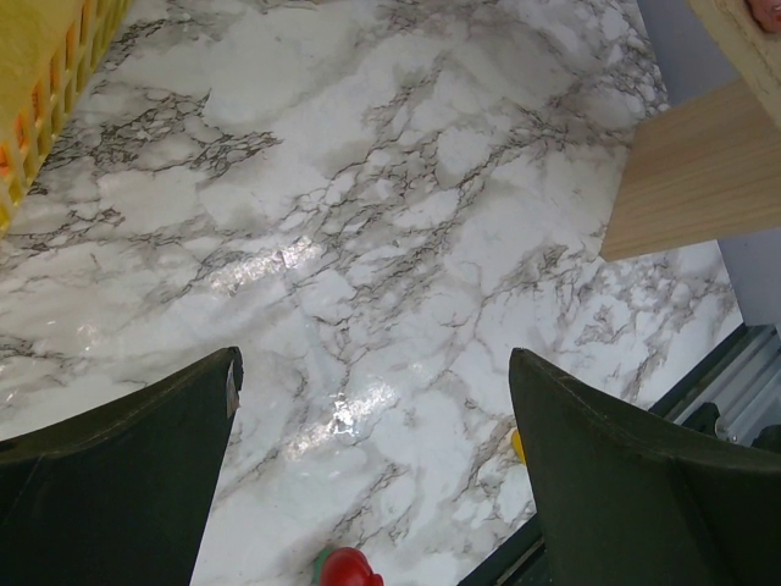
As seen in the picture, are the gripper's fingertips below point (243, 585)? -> No.
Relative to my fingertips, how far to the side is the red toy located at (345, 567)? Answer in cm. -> Best guess: 2.4 cm to the left.
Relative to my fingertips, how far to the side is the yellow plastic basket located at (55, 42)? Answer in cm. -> Best guess: 12.9 cm to the left.
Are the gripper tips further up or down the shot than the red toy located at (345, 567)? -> The gripper tips are further up in the shot.
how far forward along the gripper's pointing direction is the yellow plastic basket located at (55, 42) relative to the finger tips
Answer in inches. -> Looks like 4.7 in.
